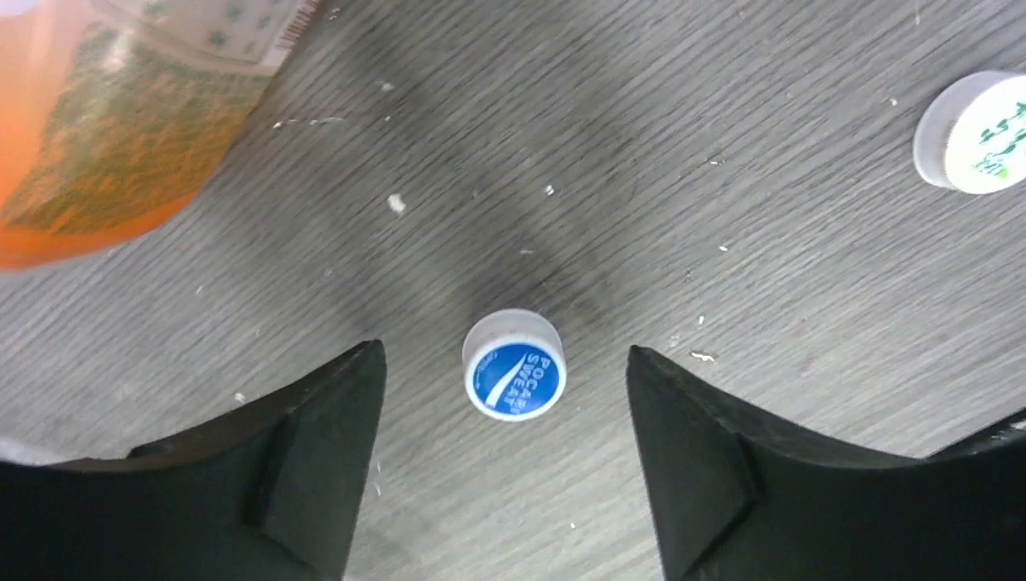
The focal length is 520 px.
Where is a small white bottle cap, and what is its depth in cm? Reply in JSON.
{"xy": [514, 366], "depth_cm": 14.5}
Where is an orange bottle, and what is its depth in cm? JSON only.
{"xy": [137, 75], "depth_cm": 7.1}
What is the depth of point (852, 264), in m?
0.157
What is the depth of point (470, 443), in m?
0.175
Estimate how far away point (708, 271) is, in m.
0.154
